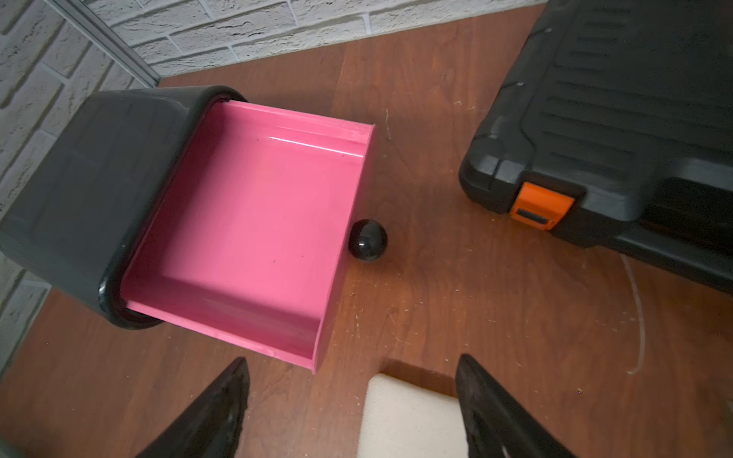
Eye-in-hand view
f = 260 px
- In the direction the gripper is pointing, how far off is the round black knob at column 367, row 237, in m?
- roughly 0.096m
